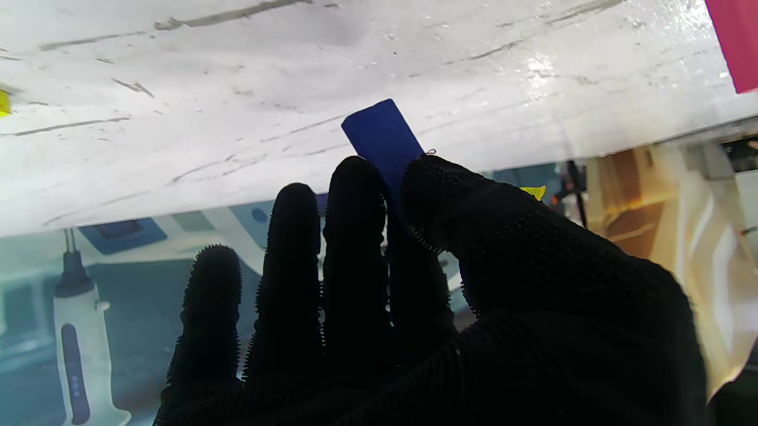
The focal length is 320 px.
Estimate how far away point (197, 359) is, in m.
0.109
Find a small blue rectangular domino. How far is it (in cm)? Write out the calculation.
Location: (377, 131)
Edges: (376, 167), (418, 142)
Size in pixels = √((418 - 376)² + (167 - 142)²) = 49 px
Real size ≈ 1.6 cm
Depth = focal length · real size / size in pixels = 320 · 1.6 / 49 = 10.4 cm
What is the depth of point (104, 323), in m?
0.415
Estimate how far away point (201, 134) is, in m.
0.150
